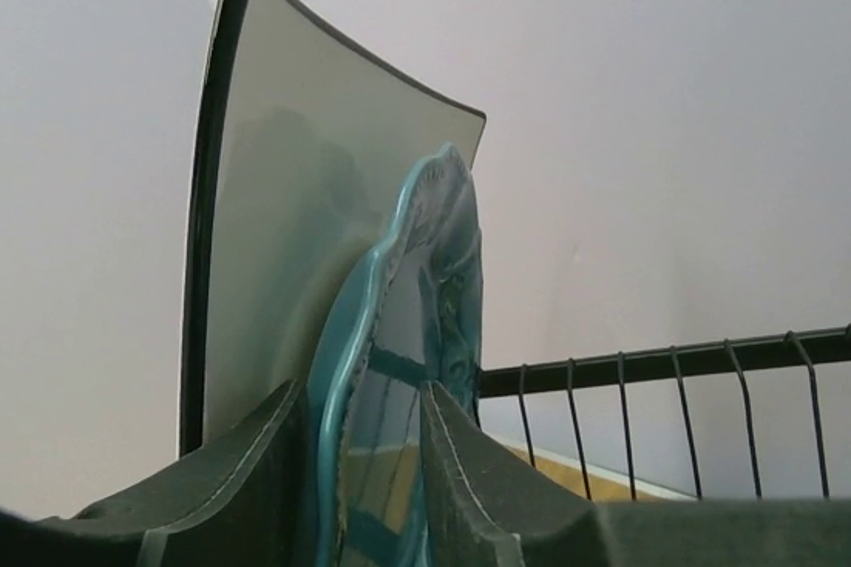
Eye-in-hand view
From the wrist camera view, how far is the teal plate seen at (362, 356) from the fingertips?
around 2.5 cm
